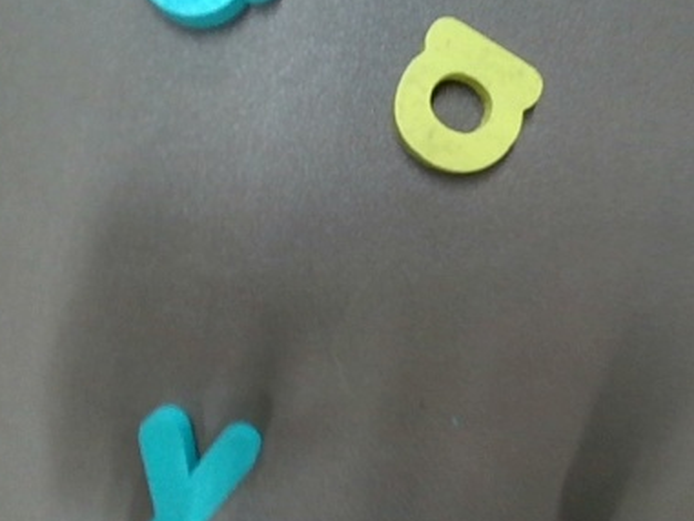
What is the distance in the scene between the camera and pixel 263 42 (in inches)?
5.56

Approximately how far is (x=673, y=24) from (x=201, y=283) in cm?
10.7

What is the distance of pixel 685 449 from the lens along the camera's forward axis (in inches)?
5.79

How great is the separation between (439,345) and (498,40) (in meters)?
0.061

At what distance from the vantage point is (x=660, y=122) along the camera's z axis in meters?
0.142

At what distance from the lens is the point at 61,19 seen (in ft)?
0.463

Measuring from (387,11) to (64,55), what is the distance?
0.062 metres

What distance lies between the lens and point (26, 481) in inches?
5.80

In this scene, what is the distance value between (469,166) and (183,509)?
89 mm

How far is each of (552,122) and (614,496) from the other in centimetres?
8.1

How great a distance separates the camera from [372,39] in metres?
0.141

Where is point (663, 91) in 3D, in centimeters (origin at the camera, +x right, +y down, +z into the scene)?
(6.4, -3.4, 14.2)

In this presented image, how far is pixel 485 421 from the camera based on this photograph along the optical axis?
0.481 ft

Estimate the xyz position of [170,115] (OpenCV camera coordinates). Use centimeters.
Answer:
(-3.4, -2.8, 14.2)

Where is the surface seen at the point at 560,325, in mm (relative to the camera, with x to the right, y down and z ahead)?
(45, 14, 145)

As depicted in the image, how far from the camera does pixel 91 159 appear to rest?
0.468 feet

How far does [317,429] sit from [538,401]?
0.047m

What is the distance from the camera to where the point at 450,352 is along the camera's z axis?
14.6 cm
